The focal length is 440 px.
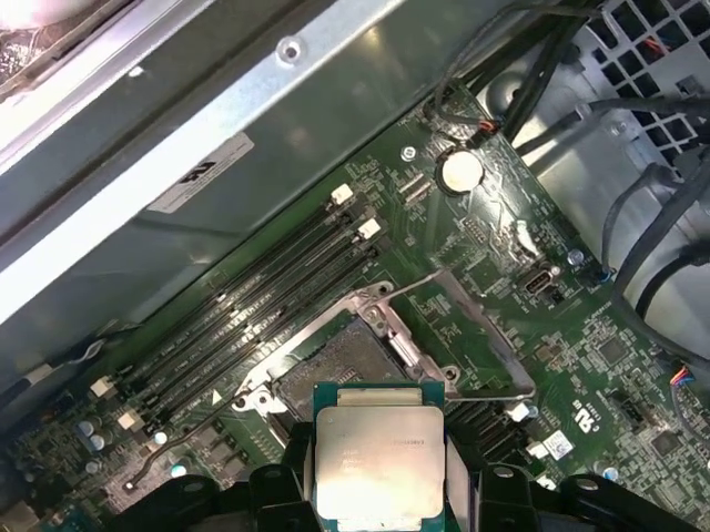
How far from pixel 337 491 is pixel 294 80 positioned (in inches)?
5.05

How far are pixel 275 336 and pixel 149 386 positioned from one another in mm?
69

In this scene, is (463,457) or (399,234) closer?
(463,457)

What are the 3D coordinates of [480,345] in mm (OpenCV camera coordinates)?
(66, 38, 227)

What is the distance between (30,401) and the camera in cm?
20.3

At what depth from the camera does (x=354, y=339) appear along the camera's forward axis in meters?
0.22

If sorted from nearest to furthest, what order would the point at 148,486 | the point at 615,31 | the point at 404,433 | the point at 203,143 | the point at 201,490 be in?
the point at 203,143 → the point at 201,490 → the point at 404,433 → the point at 615,31 → the point at 148,486

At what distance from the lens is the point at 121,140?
0.07 m

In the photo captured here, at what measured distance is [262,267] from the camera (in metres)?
0.22

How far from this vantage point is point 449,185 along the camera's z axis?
21.7 cm

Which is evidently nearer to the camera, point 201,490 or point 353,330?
point 201,490

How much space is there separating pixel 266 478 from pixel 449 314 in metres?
0.14

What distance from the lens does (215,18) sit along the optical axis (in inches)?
2.78

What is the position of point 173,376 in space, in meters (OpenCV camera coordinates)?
(-0.092, 0.053, 0.224)

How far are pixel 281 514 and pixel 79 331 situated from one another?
0.12 metres

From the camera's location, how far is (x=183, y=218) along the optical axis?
132 millimetres

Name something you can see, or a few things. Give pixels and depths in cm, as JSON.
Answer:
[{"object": "open socket", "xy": [333, 371], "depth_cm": 22.3}, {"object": "cpu", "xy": [382, 453], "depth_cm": 14.6}]

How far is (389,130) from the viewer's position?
0.22m
